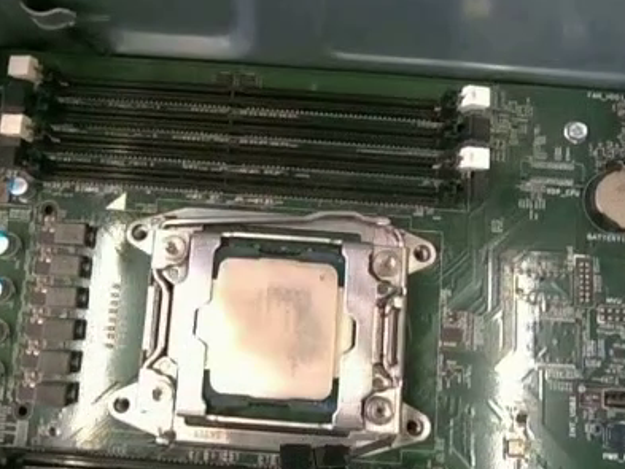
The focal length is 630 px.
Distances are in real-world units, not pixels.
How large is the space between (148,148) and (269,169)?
0.04 meters

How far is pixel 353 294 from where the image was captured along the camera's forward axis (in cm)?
20.2

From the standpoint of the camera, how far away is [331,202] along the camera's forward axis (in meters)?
0.21

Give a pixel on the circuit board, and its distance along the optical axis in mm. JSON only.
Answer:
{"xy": [551, 304], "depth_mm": 213}

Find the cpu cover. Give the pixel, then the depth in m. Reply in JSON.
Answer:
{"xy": [376, 320], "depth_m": 0.202}

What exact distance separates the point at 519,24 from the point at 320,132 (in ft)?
0.23

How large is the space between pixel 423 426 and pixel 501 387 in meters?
0.03

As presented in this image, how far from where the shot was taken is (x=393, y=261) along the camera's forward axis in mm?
206

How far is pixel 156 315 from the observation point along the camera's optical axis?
20.1 centimetres

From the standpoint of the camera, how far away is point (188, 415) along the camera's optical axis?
0.638 ft

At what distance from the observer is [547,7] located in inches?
7.08

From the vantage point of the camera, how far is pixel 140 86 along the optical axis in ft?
0.70

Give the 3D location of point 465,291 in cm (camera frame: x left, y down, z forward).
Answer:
(-5.0, 1.9, 21.2)

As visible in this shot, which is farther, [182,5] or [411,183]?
[411,183]

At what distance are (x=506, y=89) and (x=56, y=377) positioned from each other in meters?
0.18

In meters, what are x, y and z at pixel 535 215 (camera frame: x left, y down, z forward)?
(-0.075, -0.006, 0.217)

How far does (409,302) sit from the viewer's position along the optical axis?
0.689 feet
